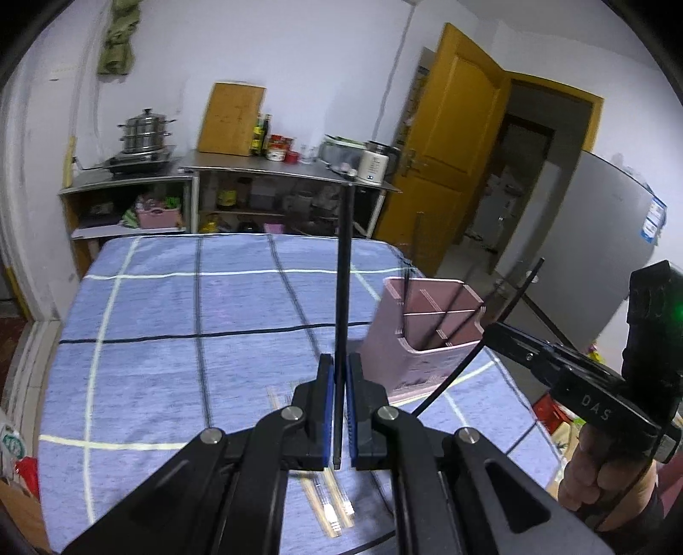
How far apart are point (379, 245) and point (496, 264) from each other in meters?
2.786

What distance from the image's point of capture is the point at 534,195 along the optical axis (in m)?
2.152

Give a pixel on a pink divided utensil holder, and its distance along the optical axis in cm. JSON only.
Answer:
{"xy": [427, 342], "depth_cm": 32.3}

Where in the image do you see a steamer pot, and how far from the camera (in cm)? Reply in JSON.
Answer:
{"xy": [145, 132], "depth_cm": 79.4}

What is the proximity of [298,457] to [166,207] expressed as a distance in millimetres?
1270

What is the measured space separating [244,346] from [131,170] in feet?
3.606

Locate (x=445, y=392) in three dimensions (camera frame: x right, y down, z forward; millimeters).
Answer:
(167, 154, 361)

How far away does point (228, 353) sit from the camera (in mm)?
321

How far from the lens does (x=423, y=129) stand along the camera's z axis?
129.7 cm

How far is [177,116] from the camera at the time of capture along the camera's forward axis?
102.7cm

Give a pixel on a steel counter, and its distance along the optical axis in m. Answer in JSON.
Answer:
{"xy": [273, 168], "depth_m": 1.167}

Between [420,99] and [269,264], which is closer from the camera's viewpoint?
[269,264]

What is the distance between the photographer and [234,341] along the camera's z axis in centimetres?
34.1

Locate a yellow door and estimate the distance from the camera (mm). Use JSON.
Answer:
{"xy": [453, 144], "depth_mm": 1436}

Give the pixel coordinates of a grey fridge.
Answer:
[598,230]

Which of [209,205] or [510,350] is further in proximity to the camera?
[209,205]

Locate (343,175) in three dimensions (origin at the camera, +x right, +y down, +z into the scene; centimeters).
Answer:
(3.2, -63.7, 131.9)

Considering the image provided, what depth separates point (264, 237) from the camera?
1.890ft

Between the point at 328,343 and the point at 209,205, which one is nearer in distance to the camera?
the point at 328,343

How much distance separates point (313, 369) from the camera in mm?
342

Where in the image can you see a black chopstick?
(344,264)

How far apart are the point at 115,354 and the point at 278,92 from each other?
1.568m

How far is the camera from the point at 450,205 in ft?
5.872
